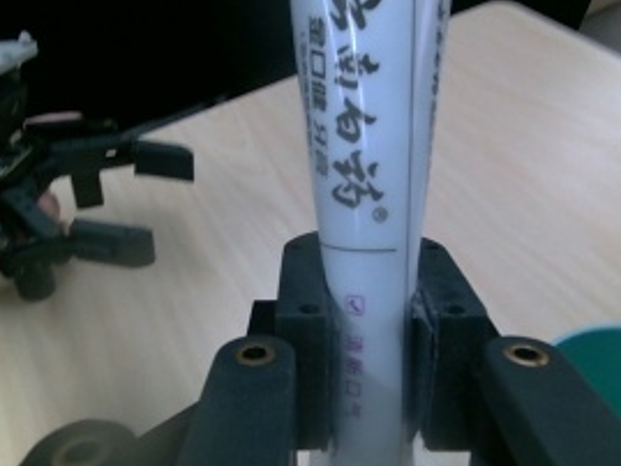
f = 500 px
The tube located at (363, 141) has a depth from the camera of 0.069 meters.
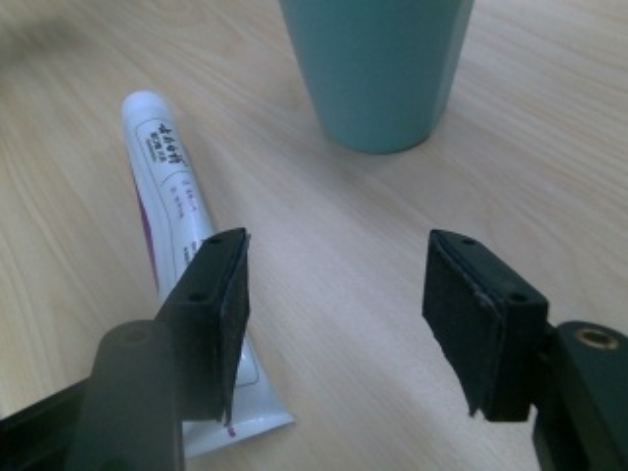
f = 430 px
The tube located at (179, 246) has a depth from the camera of 0.181 meters.
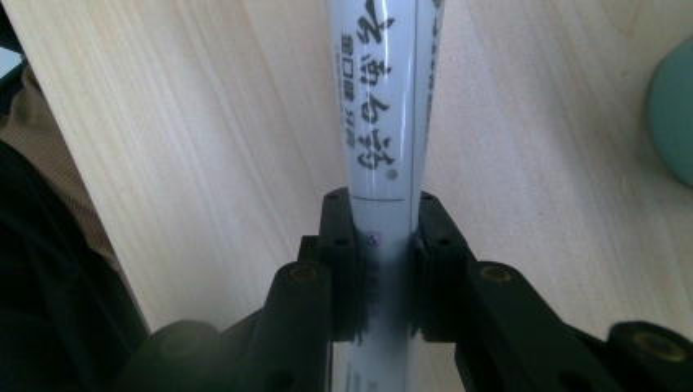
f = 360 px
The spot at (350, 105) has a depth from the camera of 0.068 meters.
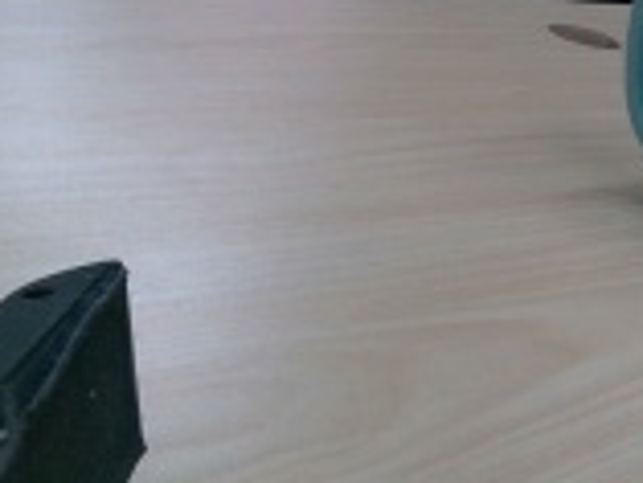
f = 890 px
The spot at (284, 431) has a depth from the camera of 0.198 meters.
